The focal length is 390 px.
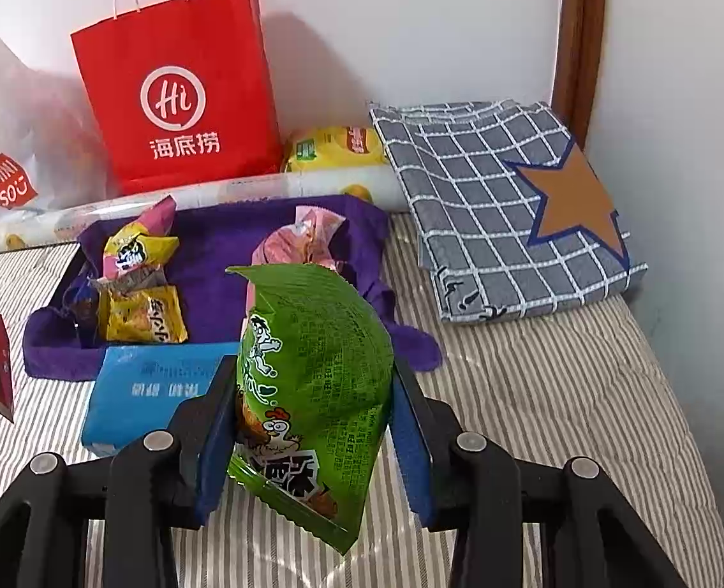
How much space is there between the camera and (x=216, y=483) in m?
0.075

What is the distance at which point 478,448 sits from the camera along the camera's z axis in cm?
7.7

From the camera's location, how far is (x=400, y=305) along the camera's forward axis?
1.227 ft

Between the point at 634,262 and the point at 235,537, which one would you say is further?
the point at 634,262

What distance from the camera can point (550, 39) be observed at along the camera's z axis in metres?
0.478

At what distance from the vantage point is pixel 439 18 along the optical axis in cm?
45.1

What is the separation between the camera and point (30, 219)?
0.401 meters

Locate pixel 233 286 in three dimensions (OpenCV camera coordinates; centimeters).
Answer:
(-12.7, -0.7, 37.7)

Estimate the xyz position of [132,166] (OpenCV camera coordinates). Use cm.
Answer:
(-29.9, -16.7, 43.5)

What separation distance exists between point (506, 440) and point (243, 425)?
0.803ft

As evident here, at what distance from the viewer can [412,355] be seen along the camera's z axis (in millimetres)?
317

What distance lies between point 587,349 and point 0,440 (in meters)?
0.568

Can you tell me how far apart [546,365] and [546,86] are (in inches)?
18.79

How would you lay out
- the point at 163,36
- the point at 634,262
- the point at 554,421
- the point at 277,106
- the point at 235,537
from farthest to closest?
the point at 277,106 → the point at 634,262 → the point at 163,36 → the point at 554,421 → the point at 235,537

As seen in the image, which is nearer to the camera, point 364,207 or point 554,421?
point 554,421

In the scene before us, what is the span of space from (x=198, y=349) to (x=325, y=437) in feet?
0.637

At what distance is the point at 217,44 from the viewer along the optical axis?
0.337m

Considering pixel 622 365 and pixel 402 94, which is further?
pixel 402 94

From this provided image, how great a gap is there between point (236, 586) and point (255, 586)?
12mm

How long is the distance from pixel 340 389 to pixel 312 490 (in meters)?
0.031

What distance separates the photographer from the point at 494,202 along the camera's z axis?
417mm

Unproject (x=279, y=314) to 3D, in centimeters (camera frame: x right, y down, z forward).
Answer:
(-1.8, 0.4, 8.5)

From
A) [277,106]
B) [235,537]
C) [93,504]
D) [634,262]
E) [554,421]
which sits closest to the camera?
[93,504]
